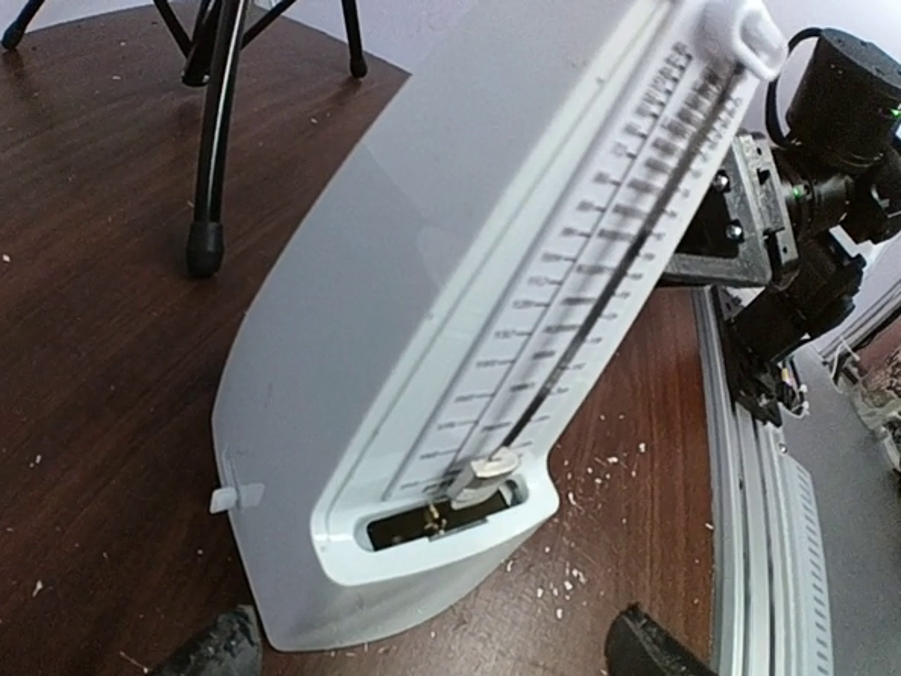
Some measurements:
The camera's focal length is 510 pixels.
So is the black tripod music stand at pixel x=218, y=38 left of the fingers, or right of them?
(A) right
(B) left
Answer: B
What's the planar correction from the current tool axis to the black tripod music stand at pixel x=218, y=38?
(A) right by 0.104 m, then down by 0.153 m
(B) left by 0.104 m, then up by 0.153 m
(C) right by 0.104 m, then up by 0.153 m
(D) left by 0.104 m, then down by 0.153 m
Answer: B
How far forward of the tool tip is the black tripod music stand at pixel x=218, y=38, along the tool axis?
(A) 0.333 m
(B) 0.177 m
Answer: B
